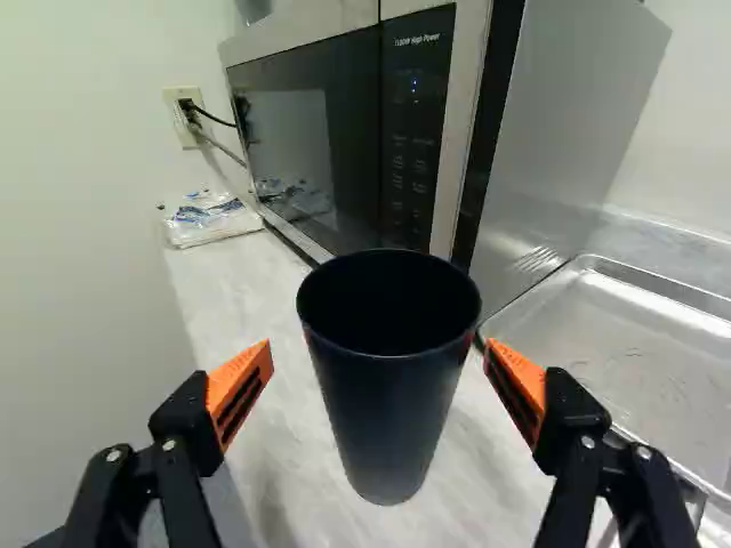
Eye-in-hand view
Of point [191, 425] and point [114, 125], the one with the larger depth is point [114, 125].
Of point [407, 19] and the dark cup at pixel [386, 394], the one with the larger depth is point [407, 19].
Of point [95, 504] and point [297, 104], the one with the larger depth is point [297, 104].
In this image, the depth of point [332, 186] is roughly 0.31 m.
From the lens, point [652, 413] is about 0.26 m away.
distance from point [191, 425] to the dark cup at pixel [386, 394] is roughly 0.08 m
